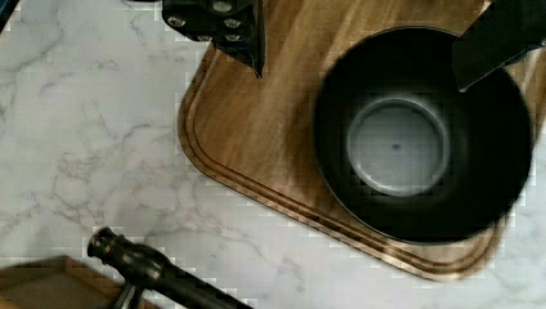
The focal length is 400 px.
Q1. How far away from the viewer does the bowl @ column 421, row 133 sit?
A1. 36.5 cm

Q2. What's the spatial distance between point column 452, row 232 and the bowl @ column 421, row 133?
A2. 10.1 cm

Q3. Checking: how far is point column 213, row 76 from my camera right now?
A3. 37.8 cm

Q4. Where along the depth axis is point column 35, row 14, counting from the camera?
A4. 40.6 cm

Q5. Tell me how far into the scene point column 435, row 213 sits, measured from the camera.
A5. 33.4 cm

